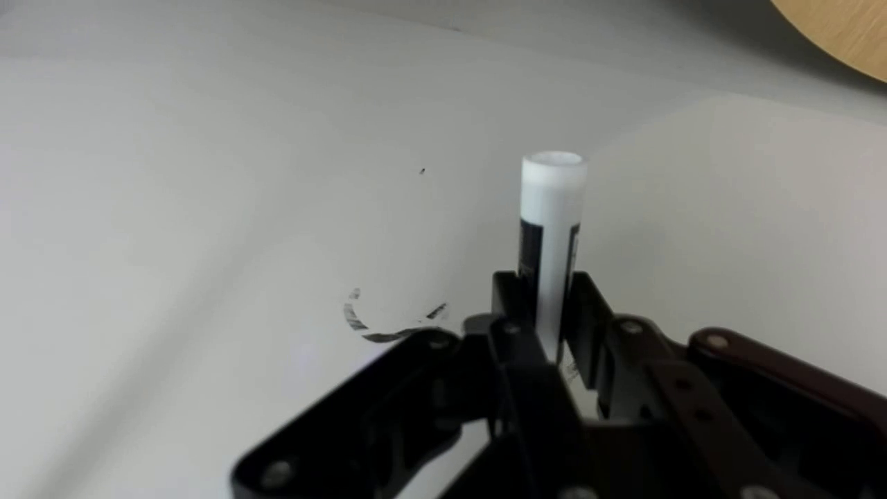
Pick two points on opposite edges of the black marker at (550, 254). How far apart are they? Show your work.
Actual size: about 1.6 cm
Edge pixels: (519, 253), (575, 256)
Size in pixels = sqrt((575 - 519)^2 + (256 - 253)^2) = 56 px
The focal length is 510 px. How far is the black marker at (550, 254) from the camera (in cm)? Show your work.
Distance from the camera = focal length * actual size / size in pixels = 510 * 1.6 / 56 = 14.6 cm
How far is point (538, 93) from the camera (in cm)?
43.6
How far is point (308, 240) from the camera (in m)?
0.27
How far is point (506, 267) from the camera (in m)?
0.27
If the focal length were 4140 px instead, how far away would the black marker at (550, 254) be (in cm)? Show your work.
Distance from the camera = focal length * actual size / size in pixels = 4140 * 1.6 / 56 = 118.3 cm
